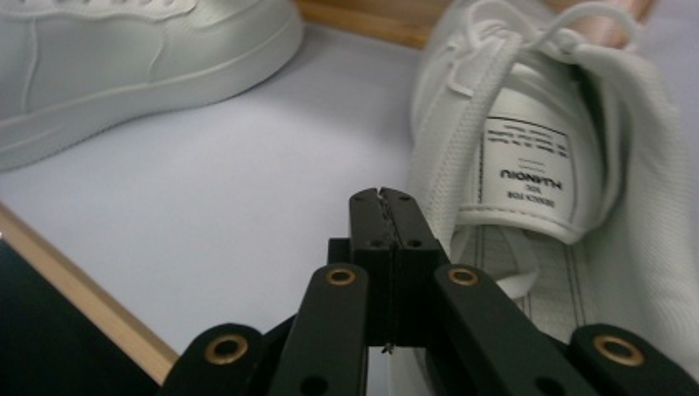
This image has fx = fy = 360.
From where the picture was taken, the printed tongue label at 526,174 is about 150 millimeters away.
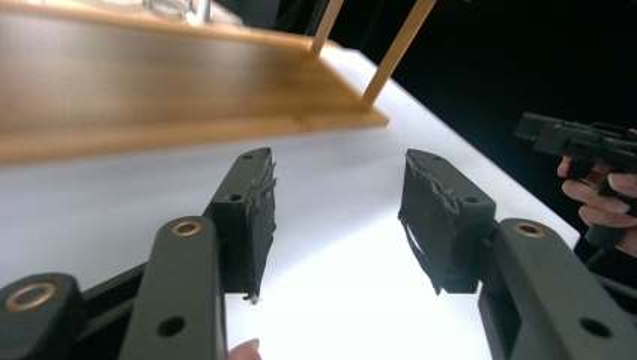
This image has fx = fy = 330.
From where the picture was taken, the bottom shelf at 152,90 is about 297 millimeters away.
